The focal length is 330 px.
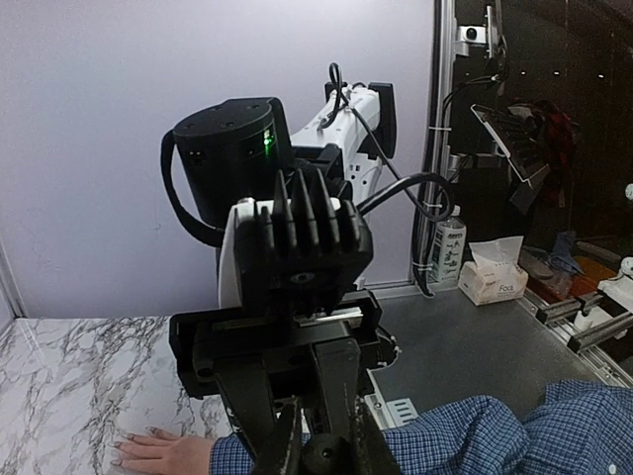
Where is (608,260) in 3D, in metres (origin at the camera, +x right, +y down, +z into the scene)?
(1.399, 0.081, 1.219)

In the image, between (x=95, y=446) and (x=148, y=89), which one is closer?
(x=95, y=446)

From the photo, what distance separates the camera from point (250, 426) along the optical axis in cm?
11.2

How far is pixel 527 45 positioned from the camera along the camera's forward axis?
129.4cm

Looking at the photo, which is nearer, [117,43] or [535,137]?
[117,43]

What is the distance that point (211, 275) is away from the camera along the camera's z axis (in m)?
0.673

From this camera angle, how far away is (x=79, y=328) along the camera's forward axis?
0.563 m

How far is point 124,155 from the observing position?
547 mm

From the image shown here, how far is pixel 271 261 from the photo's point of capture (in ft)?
0.256

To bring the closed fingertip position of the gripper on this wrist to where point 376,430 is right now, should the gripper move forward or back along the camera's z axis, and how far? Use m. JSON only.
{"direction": "back", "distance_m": 0.017}

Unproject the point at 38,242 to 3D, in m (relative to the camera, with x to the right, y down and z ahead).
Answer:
(-0.637, -0.003, 0.561)

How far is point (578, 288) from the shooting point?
1061mm

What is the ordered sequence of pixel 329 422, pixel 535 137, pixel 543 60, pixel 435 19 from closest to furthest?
pixel 329 422
pixel 435 19
pixel 535 137
pixel 543 60

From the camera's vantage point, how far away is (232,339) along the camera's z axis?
0.133m

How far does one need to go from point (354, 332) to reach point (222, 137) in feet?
0.385

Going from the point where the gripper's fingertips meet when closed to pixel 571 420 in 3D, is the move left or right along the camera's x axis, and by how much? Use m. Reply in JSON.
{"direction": "right", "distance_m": 0.288}

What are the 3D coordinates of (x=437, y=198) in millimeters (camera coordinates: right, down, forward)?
(247, -98, 685)

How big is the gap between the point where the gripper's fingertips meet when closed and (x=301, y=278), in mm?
44

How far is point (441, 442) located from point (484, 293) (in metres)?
0.416

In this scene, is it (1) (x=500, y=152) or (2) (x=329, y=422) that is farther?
(1) (x=500, y=152)

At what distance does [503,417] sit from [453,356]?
0.206 metres

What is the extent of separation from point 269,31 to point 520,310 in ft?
2.539

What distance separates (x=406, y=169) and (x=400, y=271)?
0.241m

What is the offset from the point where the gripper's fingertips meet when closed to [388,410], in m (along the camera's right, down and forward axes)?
(0.095, 0.188, 0.348)

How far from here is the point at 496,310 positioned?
66.3 centimetres

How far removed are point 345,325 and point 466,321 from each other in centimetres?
57.6

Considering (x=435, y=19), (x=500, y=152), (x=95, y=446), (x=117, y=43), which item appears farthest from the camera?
(x=500, y=152)
